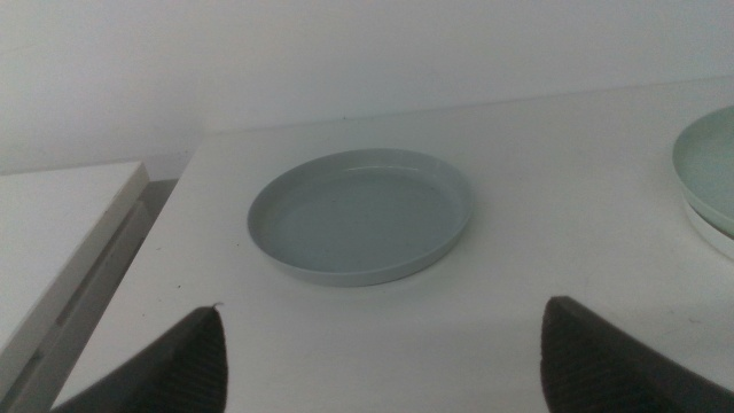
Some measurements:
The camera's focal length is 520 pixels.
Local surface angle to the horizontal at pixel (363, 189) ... 0°
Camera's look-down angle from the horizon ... 33°
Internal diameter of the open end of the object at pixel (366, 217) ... 176 mm
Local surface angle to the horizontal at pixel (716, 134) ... 69°
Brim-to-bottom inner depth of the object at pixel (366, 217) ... 15 mm
